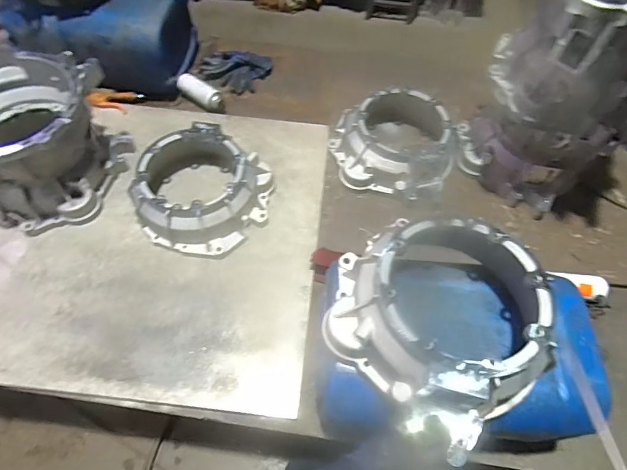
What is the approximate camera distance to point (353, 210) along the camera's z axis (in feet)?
3.359

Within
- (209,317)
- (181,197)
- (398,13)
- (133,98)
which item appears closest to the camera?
(209,317)

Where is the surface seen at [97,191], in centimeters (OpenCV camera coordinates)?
(-52.7, -10.7, 98.3)

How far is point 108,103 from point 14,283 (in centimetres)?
53.5

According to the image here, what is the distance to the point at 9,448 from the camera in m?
1.116

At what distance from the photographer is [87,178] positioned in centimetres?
95.5

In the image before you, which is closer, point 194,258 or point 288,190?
point 194,258

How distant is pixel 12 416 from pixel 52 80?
941 mm

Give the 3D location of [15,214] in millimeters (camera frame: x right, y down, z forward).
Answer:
(-695, -48, 941)

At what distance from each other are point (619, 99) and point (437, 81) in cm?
75.0

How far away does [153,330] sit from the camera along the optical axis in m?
0.857

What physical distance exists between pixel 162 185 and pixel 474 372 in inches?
33.25

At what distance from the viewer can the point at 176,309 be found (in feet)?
2.890

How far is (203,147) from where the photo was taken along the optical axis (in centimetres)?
101.3

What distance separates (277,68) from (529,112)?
0.779 metres

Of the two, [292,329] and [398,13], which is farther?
[398,13]

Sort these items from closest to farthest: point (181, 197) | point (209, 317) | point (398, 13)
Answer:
point (209, 317), point (181, 197), point (398, 13)

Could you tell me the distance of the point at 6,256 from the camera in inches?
38.22

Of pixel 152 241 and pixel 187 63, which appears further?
pixel 187 63

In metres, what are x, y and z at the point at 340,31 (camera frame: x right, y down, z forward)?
(0.113, -0.861, 1.708)

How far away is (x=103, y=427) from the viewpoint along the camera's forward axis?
113.1cm

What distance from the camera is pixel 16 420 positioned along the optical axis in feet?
3.722

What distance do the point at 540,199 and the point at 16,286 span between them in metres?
1.251
